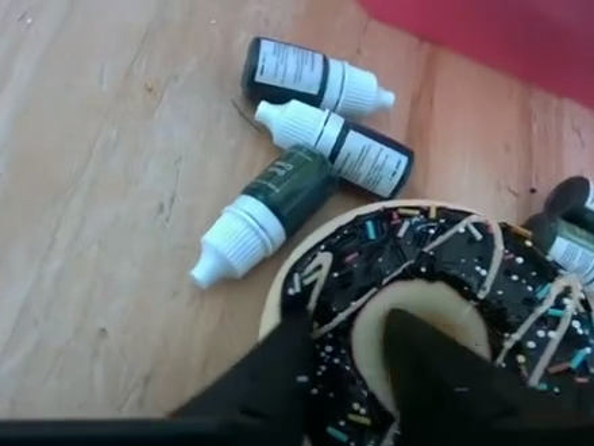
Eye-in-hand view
Query: Planning a pinch grasp on the small bottle seen at <289, 73>: how wide is it? Use a full sentence.
Result: For the small bottle seen at <289, 73>, the width is 1.6 cm.
Query: How far back from the lens is the small bottle seen at <289, 73>? Use a full sentence.
Result: The camera is separated from the small bottle seen at <289, 73> by 12.9 cm.
Query: How far does the camera sit from the doughnut? Use a full sentence.
Result: The doughnut lies at roughly 10.6 cm from the camera.
